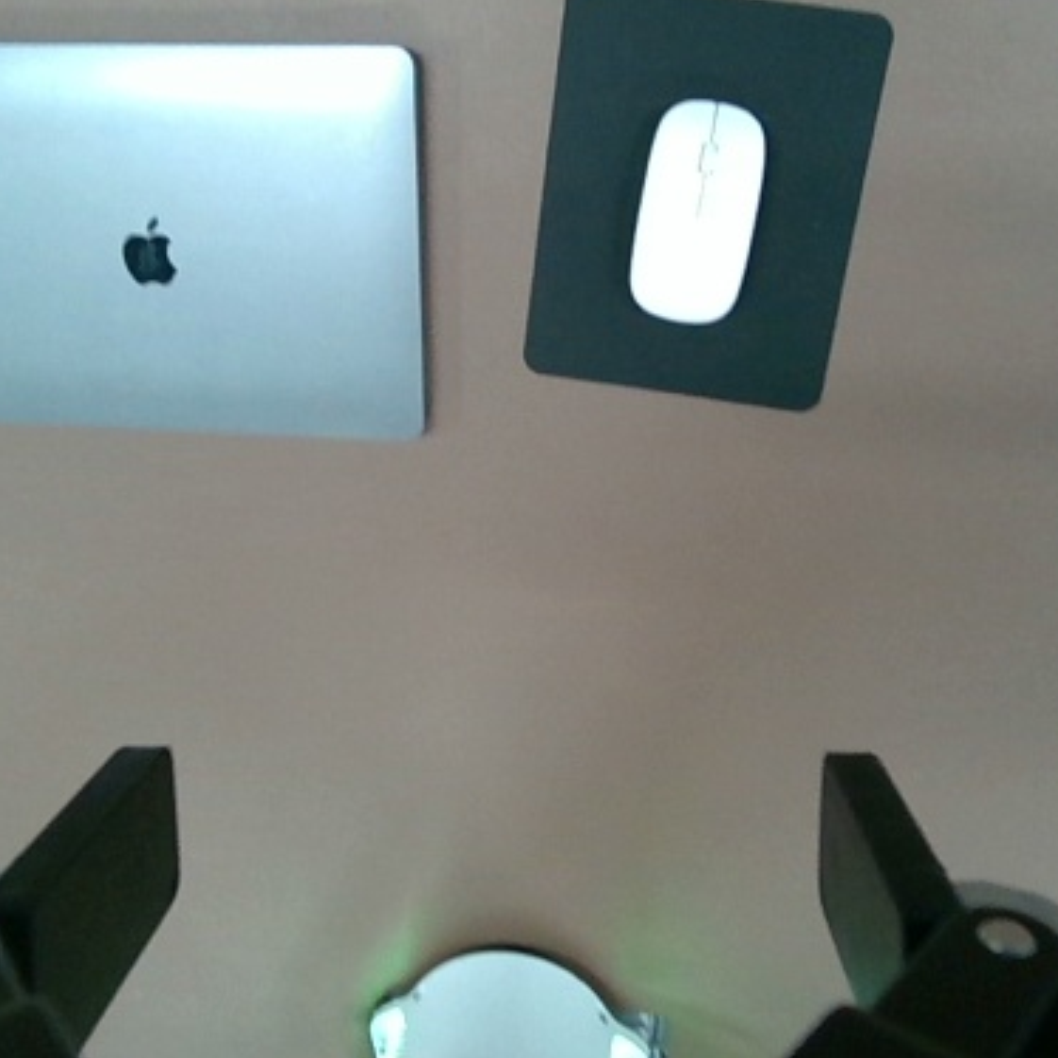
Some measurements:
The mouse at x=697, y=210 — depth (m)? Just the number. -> 0.555
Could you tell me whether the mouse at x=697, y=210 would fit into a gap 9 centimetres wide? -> Yes.
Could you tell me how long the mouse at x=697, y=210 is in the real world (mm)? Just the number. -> 112
